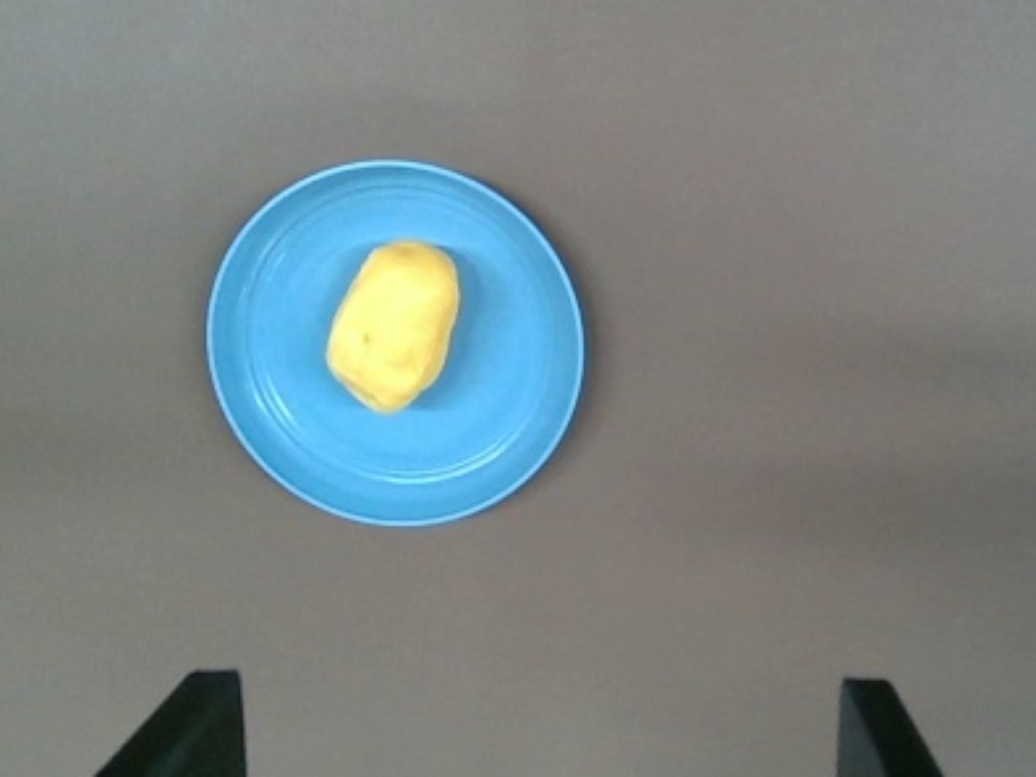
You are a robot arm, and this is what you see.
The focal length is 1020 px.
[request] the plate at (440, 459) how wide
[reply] It measures about 19.9 centimeters.
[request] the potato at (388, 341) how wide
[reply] It measures about 5.7 centimeters.
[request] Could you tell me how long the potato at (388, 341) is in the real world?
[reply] Looks like 8.5 centimeters.
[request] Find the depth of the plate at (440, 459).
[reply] The plate at (440, 459) sits about 56.2 centimeters away.
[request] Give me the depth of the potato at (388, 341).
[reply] About 50.5 centimeters.
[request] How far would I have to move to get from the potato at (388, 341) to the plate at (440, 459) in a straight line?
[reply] Just about 8.8 centimeters.
